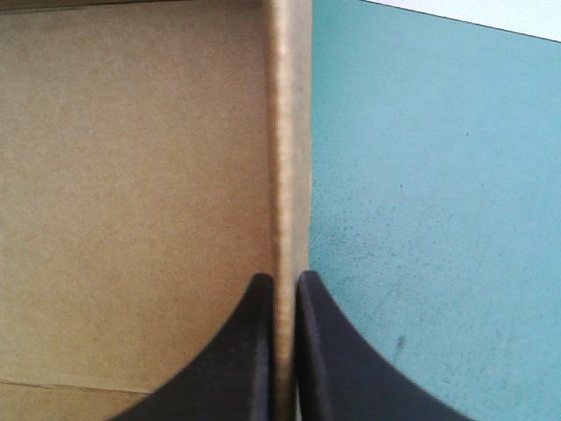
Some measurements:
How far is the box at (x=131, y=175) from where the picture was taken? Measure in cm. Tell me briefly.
About 17.8 cm.
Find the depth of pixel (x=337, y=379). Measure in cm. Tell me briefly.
Maybe 7.1 cm.
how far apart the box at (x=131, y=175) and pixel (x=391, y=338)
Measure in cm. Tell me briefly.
Straight line: 28.9 cm.
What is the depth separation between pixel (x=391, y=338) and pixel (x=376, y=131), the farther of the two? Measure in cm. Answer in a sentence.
It's 7.3 cm farther away.
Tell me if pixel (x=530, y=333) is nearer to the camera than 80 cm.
yes
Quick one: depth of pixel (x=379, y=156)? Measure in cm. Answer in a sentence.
That's 44.2 cm.
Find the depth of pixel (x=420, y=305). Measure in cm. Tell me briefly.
Maybe 38.7 cm.
